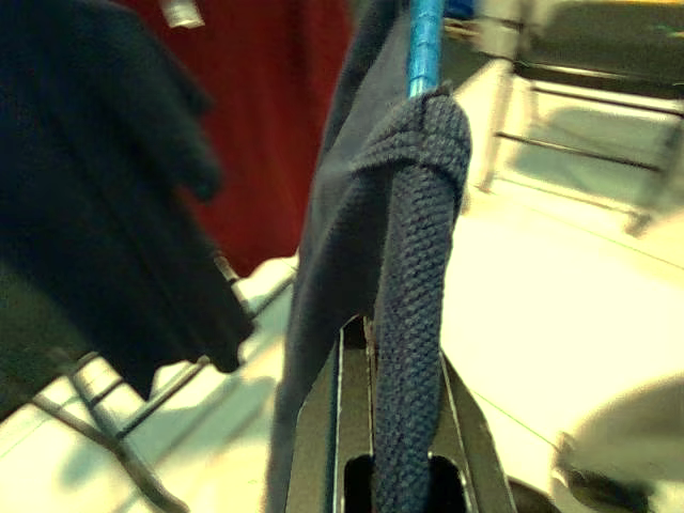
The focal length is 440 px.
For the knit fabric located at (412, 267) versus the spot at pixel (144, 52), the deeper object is the spot at pixel (144, 52).
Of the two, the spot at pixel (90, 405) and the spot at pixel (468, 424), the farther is the spot at pixel (90, 405).
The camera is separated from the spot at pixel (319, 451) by 2.5 inches.
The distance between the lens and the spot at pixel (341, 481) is 2.4 inches.
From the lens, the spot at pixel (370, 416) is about 2.6 inches away.
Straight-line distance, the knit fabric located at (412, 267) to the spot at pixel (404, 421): 0.9 inches.
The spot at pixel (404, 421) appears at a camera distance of 2.5 inches.
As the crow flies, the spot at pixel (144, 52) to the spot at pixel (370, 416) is 17.3 inches.
